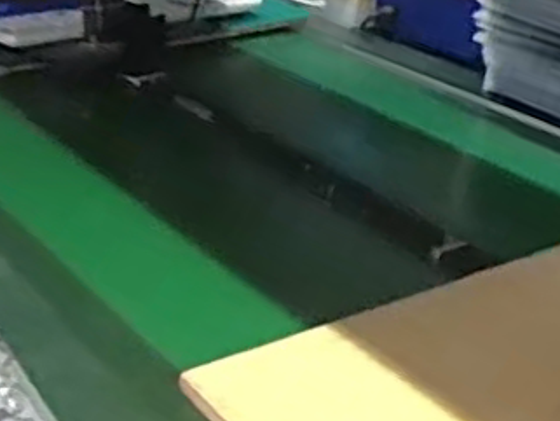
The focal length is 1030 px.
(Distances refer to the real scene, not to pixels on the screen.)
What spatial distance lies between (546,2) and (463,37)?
5.89 inches

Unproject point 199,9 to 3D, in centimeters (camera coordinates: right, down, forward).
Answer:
(-11.7, -29.4, 149.5)

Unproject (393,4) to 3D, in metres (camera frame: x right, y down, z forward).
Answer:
(0.173, -0.315, 1.580)

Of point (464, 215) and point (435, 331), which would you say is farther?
point (464, 215)

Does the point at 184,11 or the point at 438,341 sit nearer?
the point at 438,341

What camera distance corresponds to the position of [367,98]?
1.566m

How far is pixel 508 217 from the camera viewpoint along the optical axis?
1.415m

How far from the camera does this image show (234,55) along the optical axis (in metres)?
1.647

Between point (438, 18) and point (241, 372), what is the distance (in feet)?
2.836

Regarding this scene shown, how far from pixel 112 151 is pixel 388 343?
814mm

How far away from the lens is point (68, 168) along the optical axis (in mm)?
1436

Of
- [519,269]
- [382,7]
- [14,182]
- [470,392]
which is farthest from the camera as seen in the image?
[382,7]

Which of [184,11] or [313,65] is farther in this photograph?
[313,65]

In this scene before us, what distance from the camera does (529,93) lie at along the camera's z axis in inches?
51.48

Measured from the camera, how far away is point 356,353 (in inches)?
29.98

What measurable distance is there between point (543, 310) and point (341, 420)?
0.656 ft

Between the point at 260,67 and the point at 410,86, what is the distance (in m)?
0.339

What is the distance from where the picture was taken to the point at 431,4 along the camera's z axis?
59.09 inches

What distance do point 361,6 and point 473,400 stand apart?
1.014m

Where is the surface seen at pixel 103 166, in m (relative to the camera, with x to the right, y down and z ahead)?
(-0.264, -0.065, 1.528)

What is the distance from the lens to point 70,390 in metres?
0.795

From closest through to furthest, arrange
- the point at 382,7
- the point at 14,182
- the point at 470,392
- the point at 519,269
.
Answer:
1. the point at 470,392
2. the point at 519,269
3. the point at 14,182
4. the point at 382,7

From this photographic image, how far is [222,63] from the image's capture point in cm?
165.1
